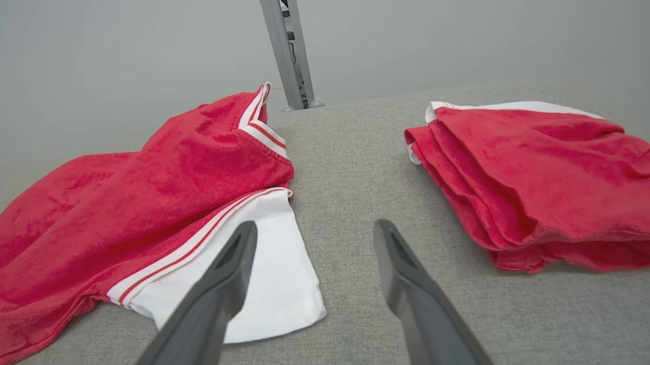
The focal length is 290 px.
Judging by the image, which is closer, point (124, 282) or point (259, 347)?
point (259, 347)

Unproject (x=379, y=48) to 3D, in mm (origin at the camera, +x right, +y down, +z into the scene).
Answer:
(111, -276, 619)

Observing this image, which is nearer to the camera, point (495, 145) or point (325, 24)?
point (495, 145)

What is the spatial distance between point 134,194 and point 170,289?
0.085 metres

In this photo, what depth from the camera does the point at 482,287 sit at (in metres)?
0.168

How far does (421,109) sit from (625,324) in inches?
10.35

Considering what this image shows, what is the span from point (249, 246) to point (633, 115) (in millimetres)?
415

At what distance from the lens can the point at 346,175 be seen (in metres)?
0.263

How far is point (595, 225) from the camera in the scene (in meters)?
0.144

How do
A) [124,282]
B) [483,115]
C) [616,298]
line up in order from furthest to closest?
[483,115] → [124,282] → [616,298]

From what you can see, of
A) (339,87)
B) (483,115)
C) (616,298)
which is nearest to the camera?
(616,298)

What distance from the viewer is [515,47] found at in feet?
1.997

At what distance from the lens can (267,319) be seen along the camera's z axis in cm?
16.8

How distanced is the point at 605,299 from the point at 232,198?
251mm

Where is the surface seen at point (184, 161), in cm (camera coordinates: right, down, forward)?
(-11.5, -1.7, 23.2)

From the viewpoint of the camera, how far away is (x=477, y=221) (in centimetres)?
16.7

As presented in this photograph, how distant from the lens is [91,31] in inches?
22.76

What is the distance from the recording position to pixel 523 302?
0.159m

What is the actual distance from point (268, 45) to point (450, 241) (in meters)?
0.562

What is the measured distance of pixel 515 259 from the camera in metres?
0.161

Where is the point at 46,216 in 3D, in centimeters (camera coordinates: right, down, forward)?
(-23.2, 2.8, 22.3)

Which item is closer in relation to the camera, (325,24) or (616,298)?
(616,298)

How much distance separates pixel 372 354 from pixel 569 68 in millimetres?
760
